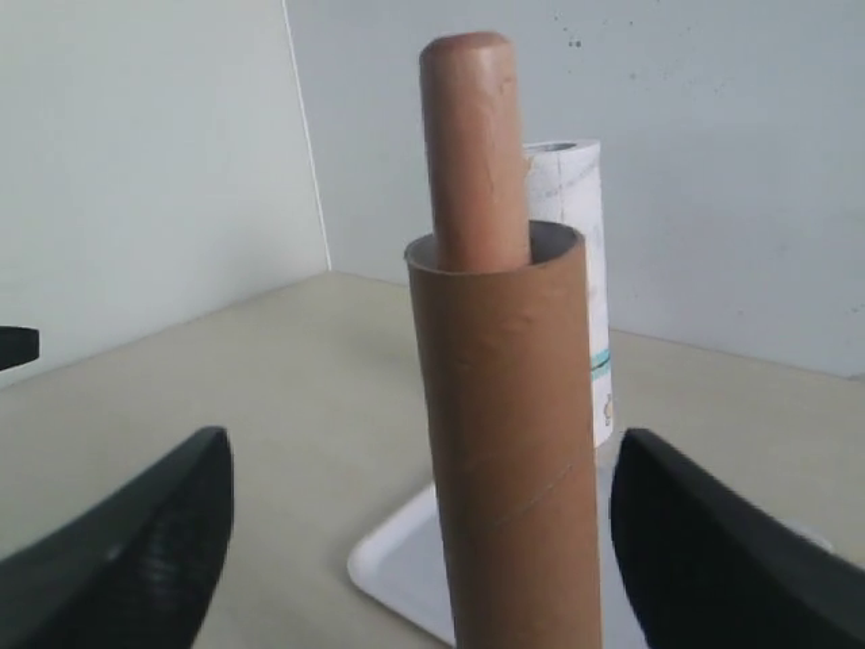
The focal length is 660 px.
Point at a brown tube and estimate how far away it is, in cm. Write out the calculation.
Pixel: (469, 95)
Opposite edges: (464, 34), (486, 270)
Apparent span = sqrt((486 - 464)**2 + (270 - 34)**2) = 237 px
Actual span ~ 5.7 cm
Depth = focal length * actual span / apparent span = 660 * 5.7 / 237 = 15.9 cm
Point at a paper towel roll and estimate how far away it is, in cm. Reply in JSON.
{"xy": [562, 179], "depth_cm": 49.5}
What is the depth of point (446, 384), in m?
0.184
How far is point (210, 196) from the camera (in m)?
1.023
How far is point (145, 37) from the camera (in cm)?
91.6
